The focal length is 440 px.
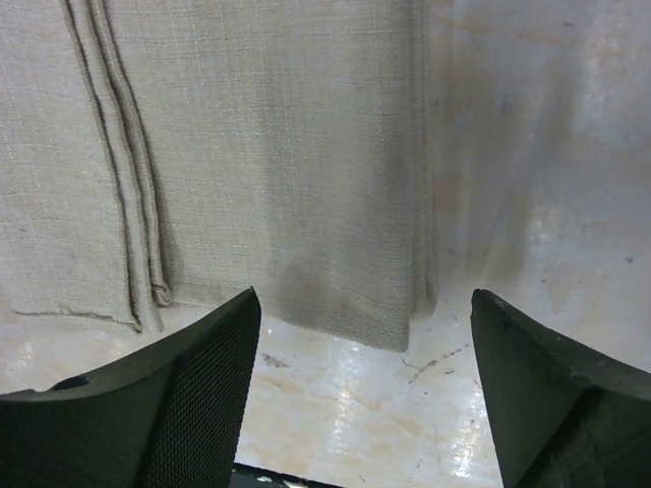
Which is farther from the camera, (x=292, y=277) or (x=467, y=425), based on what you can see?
(x=467, y=425)

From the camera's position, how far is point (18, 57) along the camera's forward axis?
0.490ft

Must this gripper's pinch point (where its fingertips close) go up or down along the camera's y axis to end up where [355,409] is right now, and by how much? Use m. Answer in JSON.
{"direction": "down", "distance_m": 0.055}

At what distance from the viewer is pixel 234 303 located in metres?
0.132

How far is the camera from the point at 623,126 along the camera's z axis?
11.8 centimetres

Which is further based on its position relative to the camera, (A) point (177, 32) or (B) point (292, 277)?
(B) point (292, 277)

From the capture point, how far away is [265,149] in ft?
0.486

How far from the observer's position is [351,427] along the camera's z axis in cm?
20.4

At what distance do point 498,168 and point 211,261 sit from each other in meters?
0.112

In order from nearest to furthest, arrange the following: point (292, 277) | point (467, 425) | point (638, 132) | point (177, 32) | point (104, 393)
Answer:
point (104, 393), point (638, 132), point (177, 32), point (292, 277), point (467, 425)

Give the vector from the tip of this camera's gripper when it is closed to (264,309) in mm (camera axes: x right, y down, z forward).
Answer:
(-38, 7, 33)

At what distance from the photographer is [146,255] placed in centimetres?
17.8

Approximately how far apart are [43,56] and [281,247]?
0.097 meters

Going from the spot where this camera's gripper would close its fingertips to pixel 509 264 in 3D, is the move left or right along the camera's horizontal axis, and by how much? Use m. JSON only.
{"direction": "right", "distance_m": 0.050}

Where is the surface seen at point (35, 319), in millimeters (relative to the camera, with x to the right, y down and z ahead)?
(-134, 35, 215)

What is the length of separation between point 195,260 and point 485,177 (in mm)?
114

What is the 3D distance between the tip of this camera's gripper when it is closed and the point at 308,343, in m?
0.047

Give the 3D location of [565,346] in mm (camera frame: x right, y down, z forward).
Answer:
(52, 22, 91)

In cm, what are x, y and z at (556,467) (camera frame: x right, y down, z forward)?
(4.4, 4.3, 7.9)

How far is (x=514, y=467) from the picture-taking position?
4.06 inches

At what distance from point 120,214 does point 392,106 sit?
4.37 inches

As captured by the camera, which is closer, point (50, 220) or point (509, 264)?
point (509, 264)

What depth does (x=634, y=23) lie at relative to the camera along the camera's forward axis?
0.349 feet

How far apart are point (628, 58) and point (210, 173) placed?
133 mm

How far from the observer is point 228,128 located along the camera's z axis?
14.8cm

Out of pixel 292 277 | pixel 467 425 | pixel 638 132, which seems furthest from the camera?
pixel 467 425

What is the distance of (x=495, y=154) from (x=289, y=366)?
0.123 metres
